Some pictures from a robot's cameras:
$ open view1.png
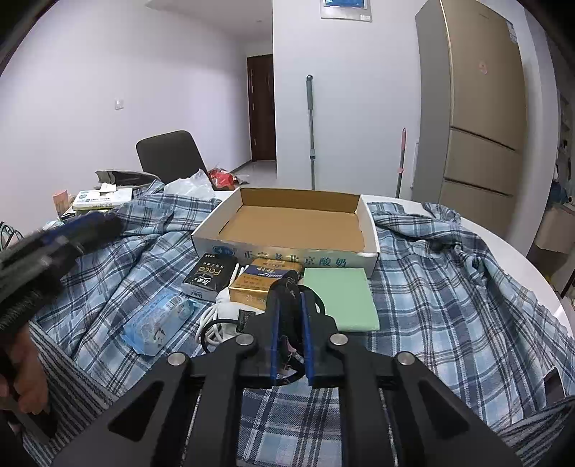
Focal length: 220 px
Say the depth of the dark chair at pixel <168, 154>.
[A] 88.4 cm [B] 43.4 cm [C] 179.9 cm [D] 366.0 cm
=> [A] 88.4 cm
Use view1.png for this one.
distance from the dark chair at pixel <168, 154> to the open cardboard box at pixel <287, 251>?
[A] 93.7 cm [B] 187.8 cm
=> [A] 93.7 cm
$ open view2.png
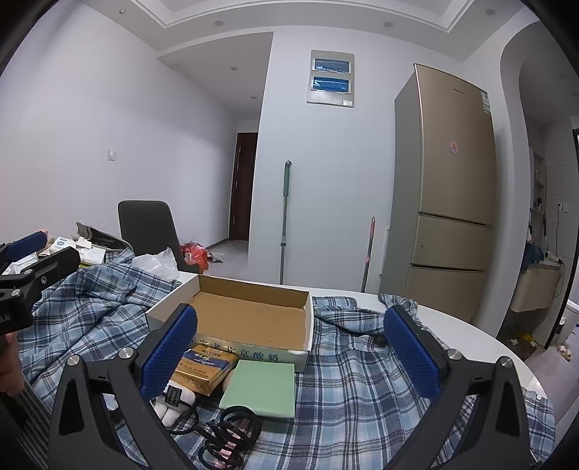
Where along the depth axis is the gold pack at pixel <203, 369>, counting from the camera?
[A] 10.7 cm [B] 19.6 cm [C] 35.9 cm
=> [B] 19.6 cm
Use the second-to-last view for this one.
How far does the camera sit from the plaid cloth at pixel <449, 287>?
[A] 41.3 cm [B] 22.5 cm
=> [B] 22.5 cm
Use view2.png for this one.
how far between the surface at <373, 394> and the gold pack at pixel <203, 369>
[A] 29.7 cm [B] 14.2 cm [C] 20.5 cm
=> [C] 20.5 cm
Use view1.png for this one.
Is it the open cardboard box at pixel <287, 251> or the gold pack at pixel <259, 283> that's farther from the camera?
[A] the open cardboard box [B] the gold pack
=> [A] the open cardboard box
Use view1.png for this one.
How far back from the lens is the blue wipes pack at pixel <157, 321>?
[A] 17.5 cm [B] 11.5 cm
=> [A] 17.5 cm
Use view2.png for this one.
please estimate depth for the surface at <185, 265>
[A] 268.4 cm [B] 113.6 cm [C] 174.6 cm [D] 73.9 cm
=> [B] 113.6 cm
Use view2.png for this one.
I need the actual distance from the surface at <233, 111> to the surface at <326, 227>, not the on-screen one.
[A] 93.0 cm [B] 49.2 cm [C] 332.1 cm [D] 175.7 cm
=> [C] 332.1 cm
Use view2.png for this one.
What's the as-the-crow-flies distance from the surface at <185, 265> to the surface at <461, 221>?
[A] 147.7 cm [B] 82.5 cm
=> [A] 147.7 cm
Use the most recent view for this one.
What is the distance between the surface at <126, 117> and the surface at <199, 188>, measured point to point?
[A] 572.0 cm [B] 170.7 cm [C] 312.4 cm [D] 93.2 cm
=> [B] 170.7 cm
